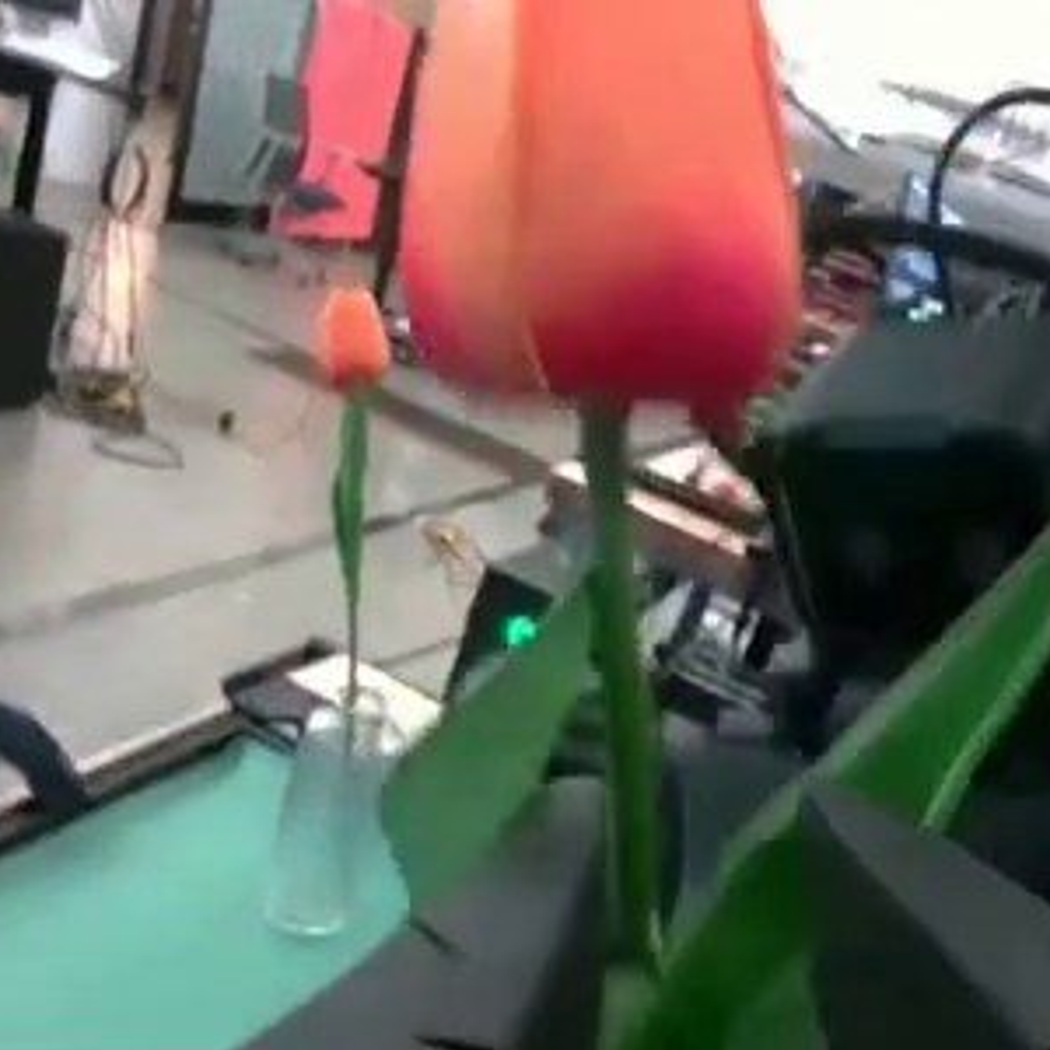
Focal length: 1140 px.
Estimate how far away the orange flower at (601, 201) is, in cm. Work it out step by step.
Physical span ≈ 3.3 cm
Edges: (407, 201), (792, 201)
Span in pixels = 792 − 407 = 385 px
Depth = focal length × physical span / span in pixels = 1140 × 3.3 / 385 = 9.8 cm
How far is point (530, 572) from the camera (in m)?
2.355
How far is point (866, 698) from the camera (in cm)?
18.7
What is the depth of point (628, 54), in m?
0.089
